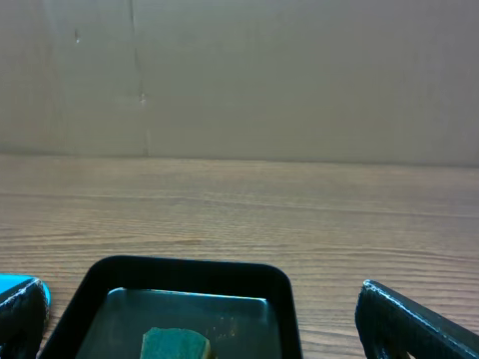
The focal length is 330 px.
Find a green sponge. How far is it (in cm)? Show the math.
Location: (168, 343)
Edges: (143, 343), (209, 343)
Apparent size = 209 - 143 = 66 px
Real size ≈ 5.1 cm
Depth = focal length × real size / apparent size = 330 × 5.1 / 66 = 25.5 cm
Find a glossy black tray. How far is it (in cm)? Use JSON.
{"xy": [224, 299], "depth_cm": 31.9}
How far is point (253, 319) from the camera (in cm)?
29.8
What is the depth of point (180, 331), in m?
0.25
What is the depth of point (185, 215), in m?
0.46
